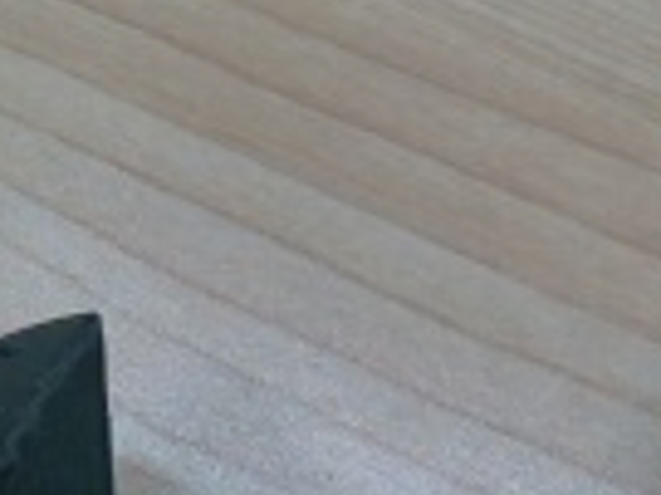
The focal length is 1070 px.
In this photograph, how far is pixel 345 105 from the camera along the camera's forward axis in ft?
0.450

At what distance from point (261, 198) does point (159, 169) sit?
0.014 metres

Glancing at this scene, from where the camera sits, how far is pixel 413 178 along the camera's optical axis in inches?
5.14

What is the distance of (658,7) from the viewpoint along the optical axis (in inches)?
5.72

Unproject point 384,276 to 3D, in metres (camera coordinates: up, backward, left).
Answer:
(-0.004, -0.123, -0.006)

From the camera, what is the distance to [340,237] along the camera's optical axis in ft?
0.414

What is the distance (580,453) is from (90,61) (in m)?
0.080

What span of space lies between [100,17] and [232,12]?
0.018m

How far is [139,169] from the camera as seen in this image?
132 mm

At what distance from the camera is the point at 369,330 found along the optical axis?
12.0 centimetres

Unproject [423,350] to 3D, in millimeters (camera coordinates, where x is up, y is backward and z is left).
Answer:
(-12, -118, -10)

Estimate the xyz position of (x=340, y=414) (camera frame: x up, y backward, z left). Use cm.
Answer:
(-1.8, -11.4, -0.1)

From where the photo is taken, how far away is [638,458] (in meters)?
0.110

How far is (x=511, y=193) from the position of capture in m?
0.129

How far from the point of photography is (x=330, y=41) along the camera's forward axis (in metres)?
0.143
